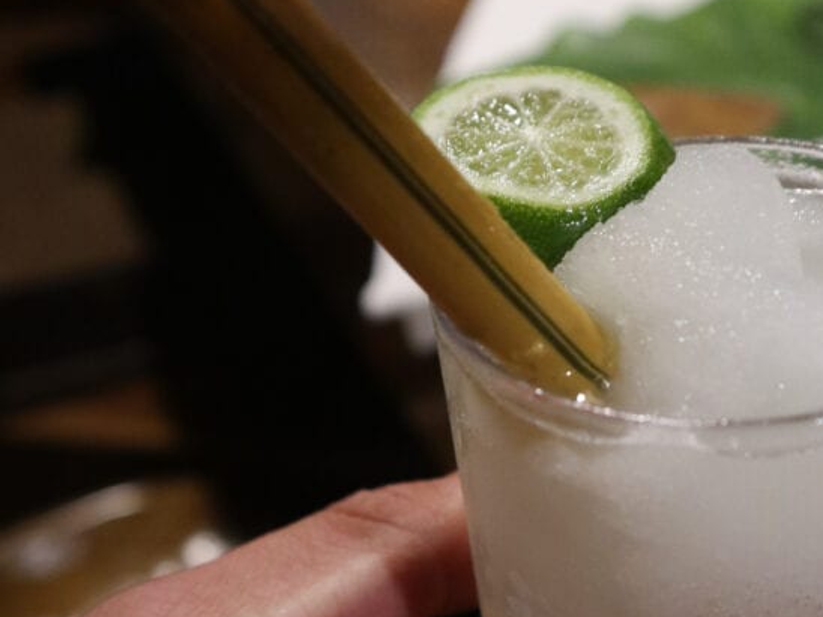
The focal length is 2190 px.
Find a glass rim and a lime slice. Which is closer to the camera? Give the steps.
Glass rim: at (780, 419), depth: about 27.3 cm
Lime slice: at (550, 147), depth: about 31.7 cm
Depths: 27.3 < 31.7
Closer: glass rim
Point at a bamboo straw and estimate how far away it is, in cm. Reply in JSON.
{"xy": [314, 92], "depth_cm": 27.2}
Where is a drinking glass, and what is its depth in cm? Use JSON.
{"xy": [723, 496], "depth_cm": 27.9}
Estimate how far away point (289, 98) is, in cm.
27.2
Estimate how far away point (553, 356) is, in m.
0.292
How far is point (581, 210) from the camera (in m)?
0.309
